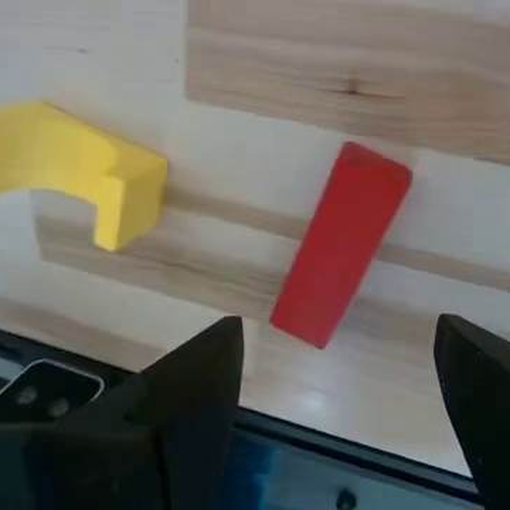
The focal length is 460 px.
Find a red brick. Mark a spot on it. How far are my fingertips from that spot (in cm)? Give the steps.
Where the fingertips would meet: pixel (341, 336), depth ≈ 10.9 cm
Red brick: pixel (342, 241), depth ≈ 15.8 cm
Ahead = object depth − fingertip depth = 15.8 − 10.9 = 4.9 cm
Right of the fingertips ≈ 0.5 cm
Down from the fingertips ≈ -2.4 cm
Distance = √(ahead² + right² + down²) = √(4.9² + 0.5² + (-2.4)²) = 5.5 cm
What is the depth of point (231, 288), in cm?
19.7
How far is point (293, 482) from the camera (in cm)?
24.7
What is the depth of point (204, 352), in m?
0.08
